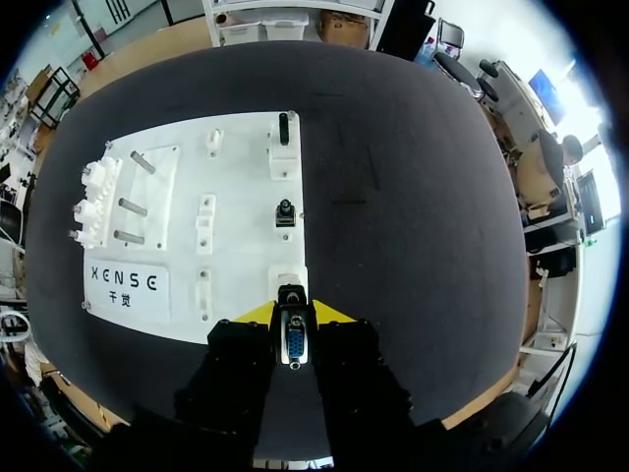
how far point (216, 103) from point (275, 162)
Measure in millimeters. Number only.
145
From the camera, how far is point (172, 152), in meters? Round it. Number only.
0.19
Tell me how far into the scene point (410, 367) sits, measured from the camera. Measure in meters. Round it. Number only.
0.18
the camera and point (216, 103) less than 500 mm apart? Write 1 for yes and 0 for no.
1
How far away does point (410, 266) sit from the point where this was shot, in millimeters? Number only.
204
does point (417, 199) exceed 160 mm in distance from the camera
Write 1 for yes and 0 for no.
1
